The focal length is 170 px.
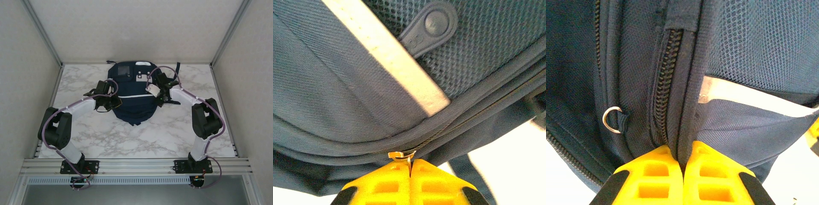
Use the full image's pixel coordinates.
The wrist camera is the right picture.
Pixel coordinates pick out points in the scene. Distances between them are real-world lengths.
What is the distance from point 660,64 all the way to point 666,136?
0.03 m

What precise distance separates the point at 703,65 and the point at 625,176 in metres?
0.05

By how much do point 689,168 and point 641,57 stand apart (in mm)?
53

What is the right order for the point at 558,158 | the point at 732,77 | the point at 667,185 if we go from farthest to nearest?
1. the point at 558,158
2. the point at 732,77
3. the point at 667,185

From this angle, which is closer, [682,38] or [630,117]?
[682,38]

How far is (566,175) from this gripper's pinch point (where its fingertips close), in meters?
0.10

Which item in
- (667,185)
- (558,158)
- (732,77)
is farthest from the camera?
(558,158)

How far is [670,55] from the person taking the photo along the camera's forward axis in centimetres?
6.4

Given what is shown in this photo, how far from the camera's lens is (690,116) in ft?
0.23

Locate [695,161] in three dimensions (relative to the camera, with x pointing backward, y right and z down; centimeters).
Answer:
(-7.2, 0.6, 2.6)

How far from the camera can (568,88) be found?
0.310 ft

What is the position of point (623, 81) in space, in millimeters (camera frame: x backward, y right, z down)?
(-84, -29, -11)

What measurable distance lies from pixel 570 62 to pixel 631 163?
0.07 m

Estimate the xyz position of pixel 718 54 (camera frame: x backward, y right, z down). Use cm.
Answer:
(-7.1, 1.6, -2.0)

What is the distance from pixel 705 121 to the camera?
0.09 m

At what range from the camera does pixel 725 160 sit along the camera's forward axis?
0.07 metres

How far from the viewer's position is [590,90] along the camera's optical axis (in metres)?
0.10

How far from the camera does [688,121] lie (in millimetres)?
70

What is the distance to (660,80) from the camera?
69mm

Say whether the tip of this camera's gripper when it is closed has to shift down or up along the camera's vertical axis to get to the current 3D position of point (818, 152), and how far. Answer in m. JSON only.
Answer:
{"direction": "down", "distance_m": 0.037}

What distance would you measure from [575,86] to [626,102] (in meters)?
0.03

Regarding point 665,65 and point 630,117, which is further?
point 630,117

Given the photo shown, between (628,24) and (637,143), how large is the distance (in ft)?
0.21

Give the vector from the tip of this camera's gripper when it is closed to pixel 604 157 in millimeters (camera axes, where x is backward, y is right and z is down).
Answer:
(-10, -51, 5)

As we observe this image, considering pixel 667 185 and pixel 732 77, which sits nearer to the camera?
pixel 667 185

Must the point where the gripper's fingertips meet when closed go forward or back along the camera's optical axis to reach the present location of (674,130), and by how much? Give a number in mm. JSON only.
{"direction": "back", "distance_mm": 22}

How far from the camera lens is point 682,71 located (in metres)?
0.07
